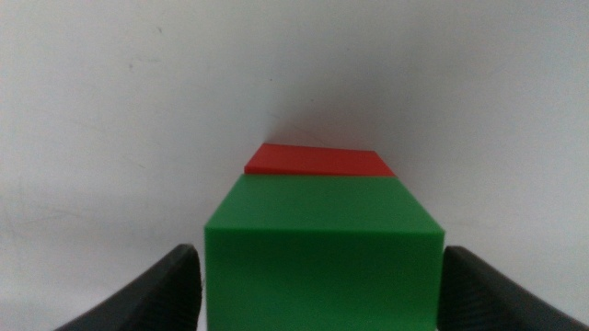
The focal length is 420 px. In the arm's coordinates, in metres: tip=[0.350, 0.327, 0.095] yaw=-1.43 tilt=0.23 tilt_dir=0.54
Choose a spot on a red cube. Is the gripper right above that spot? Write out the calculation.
Red cube: at (317, 160)
Where the gripper would land: (317, 275)
Gap right in the image ≈ -0.002 m
Gap up in the image ≈ 0.027 m
Image right, in the arm's axes = (cos(yaw), sin(yaw)) = (cos(-1.43), sin(-1.43)) = (0.140, -0.990)
Image up, in the arm's axes = (-sin(yaw), cos(yaw)) = (0.990, 0.140)
Move = gap right × image right + gap up × image up = -0.002 × (0.140, -0.990) + 0.027 × (0.990, 0.140) = (0.026, 0.006) m
Target = tip + move = (0.350, 0.327) + (0.026, 0.006) = (0.376, 0.333) m
Length of the move = √(0.026² + 0.006²) = 0.027 m
Lined up (within 0.02 m)? 0.027 ≥ 0.02, so no
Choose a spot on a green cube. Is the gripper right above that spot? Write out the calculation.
Green cube: at (321, 248)
Where the gripper would land: (317, 275)
Gap right in the image ≈ 0.001 m
Gap up in the image ≈ 0.013 m
Image right, in the arm's axes = (cos(yaw), sin(yaw)) = (cos(-1.43), sin(-1.43)) = (0.140, -0.990)
Image up, in the arm's axes = (-sin(yaw), cos(yaw)) = (0.990, 0.140)
Move = gap right × image right + gap up × image up = 0.001 × (0.140, -0.990) + 0.013 × (0.990, 0.140) = (0.013, 0.001) m
Target = tip + move = (0.350, 0.327) + (0.013, 0.001) = (0.363, 0.328) m
Length of the move = √(0.013² + 0.001²) = 0.013 m
Lined up (within 0.02 m)? 0.013 < 0.02, so yes
